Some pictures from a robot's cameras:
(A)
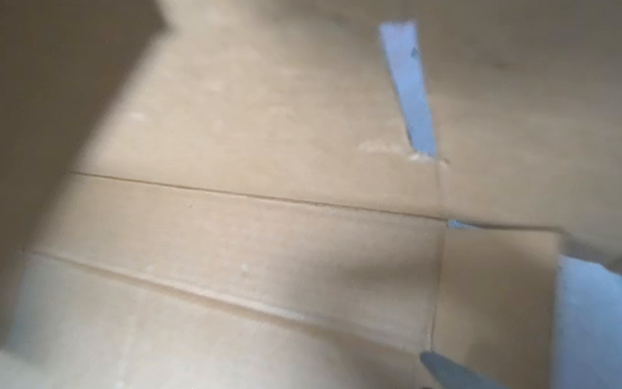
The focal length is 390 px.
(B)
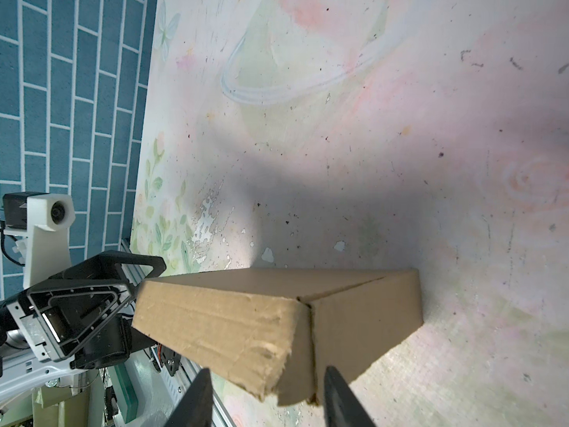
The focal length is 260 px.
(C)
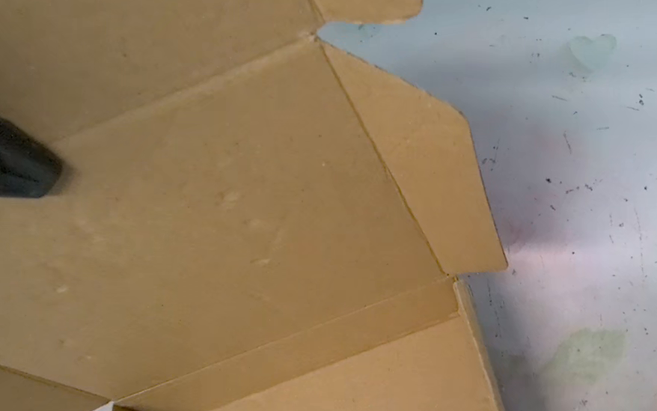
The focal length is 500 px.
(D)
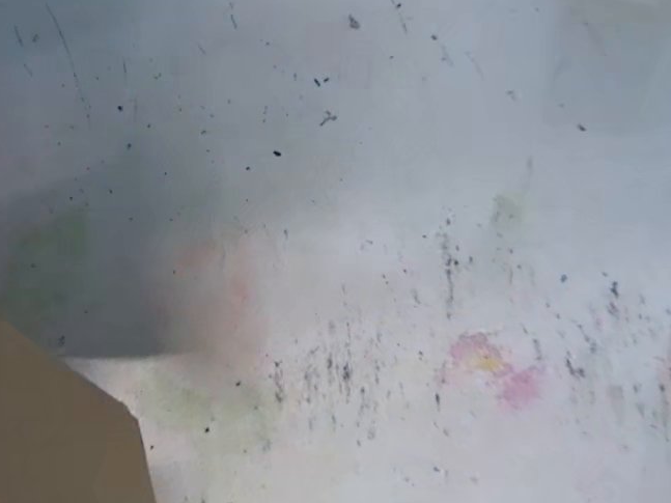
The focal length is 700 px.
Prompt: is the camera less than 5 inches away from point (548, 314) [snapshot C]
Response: nope

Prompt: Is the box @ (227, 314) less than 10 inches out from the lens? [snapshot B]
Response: yep

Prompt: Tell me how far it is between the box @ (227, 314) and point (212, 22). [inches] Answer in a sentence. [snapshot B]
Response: The direct distance between the box @ (227, 314) and point (212, 22) works out to 17.2 inches.

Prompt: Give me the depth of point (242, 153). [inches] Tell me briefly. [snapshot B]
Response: Judging by eye, point (242, 153) is 14.2 inches from the camera.

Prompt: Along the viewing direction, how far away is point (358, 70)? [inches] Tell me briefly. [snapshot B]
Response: Along the camera's viewing axis, point (358, 70) is 9.9 inches out.

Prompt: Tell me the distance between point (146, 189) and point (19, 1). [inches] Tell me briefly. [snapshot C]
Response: Straight-line distance, point (146, 189) to point (19, 1): 2.3 inches.

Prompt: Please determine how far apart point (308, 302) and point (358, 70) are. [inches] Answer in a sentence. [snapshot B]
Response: The real-world distance between point (308, 302) and point (358, 70) is approximately 8.6 inches.

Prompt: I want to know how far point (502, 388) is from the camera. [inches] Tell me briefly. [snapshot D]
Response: From the lens, point (502, 388) is about 9.0 inches away.

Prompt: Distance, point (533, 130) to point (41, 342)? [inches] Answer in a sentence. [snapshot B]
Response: The direct distance between point (533, 130) and point (41, 342) works out to 15.0 inches.

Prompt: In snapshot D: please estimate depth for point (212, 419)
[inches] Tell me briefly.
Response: Judging by eye, point (212, 419) is 9.3 inches from the camera.

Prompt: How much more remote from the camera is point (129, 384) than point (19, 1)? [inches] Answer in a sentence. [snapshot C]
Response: Along the optical axis, point (129, 384) is offset behind point (19, 1) by 5.6 inches.

